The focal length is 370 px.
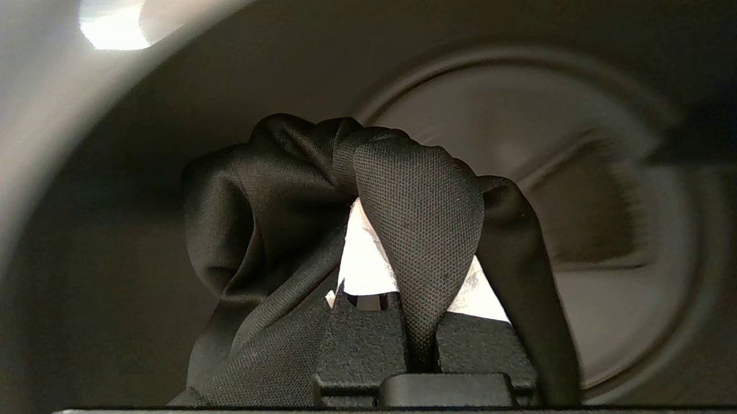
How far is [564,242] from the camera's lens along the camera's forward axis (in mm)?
568

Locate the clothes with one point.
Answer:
(276, 202)
